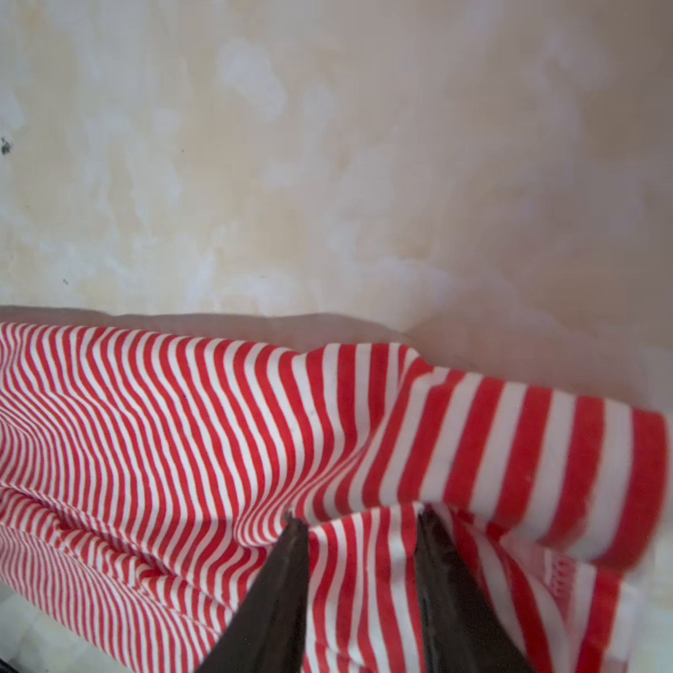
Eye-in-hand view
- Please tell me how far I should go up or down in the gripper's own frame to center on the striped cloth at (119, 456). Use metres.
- 0.042 m down
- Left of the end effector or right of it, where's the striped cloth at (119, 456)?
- left
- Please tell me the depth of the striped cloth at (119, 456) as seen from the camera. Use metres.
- ~0.172 m
